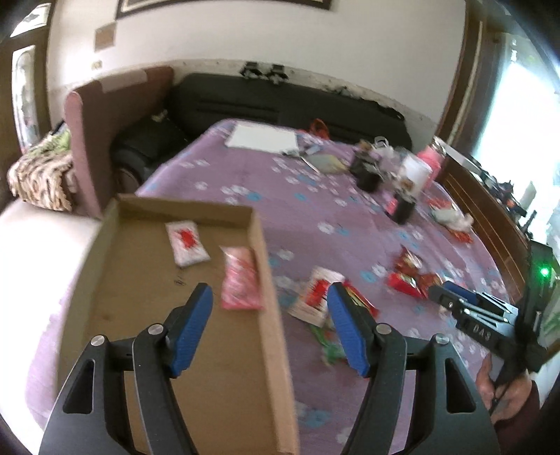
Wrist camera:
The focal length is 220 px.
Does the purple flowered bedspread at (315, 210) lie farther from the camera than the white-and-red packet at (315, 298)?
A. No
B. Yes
B
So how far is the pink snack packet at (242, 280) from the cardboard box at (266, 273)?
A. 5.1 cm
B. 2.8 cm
B
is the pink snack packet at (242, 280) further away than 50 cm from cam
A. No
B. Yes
A
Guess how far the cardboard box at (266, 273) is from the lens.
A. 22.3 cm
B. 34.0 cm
A
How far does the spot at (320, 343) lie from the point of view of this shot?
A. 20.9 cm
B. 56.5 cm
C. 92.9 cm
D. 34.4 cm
A
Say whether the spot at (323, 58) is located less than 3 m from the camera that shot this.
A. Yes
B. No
A
